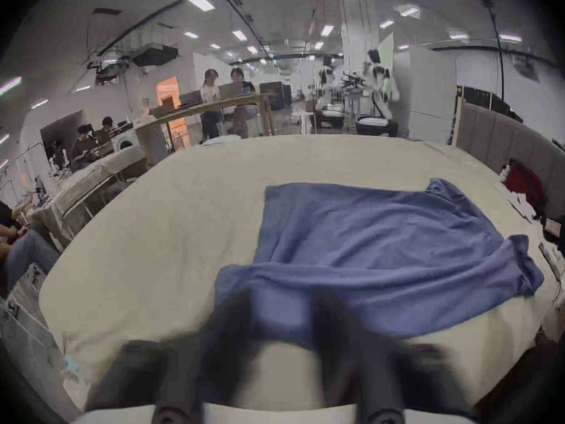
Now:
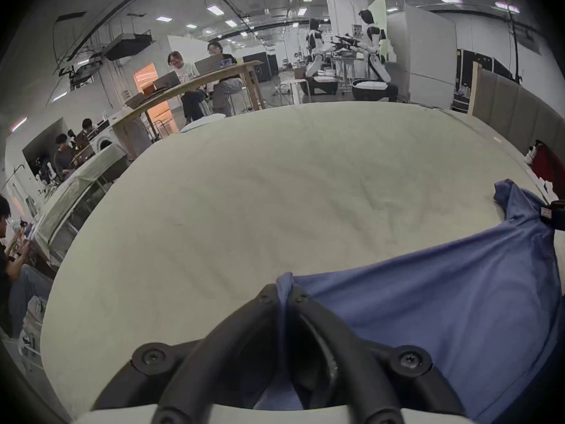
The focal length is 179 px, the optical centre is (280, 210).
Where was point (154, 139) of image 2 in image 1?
[171, 150]
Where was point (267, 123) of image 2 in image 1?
[275, 146]
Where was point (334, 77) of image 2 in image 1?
[341, 112]
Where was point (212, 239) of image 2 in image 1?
[232, 205]
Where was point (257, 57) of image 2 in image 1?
[273, 86]
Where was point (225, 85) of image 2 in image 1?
[241, 110]
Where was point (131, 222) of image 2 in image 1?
[167, 197]
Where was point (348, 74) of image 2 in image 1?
[355, 109]
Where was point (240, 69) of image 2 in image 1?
[256, 98]
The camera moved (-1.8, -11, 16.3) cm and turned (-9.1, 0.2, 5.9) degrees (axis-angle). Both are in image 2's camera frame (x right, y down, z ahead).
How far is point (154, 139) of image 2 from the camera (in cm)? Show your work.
Match in image 1: (171, 150)
Lens distortion: too large to triangulate
Depth ~ 214.8 cm
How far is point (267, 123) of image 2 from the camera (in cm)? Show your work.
Match in image 1: (275, 146)
Lens distortion: too large to triangulate
Depth ~ 58.7 cm
